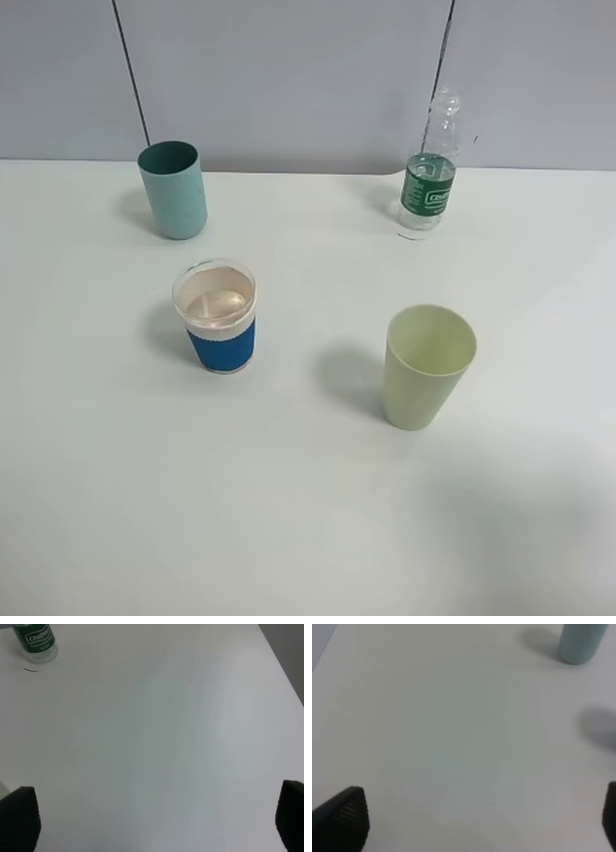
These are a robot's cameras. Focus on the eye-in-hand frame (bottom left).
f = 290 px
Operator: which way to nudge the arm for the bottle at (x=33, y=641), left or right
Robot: Left
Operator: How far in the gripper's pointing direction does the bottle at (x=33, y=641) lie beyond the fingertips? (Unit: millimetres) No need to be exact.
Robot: 383 mm
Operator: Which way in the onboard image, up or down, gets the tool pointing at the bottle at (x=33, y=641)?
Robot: Up
